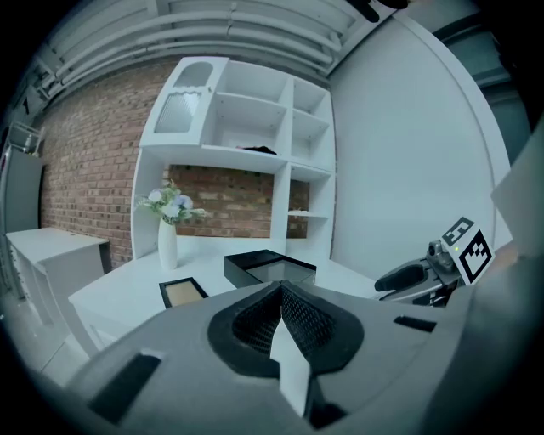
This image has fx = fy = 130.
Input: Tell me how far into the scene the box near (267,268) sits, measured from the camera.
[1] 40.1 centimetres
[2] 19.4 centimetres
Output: 1
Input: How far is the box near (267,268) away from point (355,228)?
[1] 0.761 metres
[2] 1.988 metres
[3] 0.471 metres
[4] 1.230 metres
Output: 1
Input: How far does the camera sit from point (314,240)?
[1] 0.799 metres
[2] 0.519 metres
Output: 1
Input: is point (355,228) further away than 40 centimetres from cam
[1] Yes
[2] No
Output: 1
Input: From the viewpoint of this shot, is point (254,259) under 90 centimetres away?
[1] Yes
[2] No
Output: 1
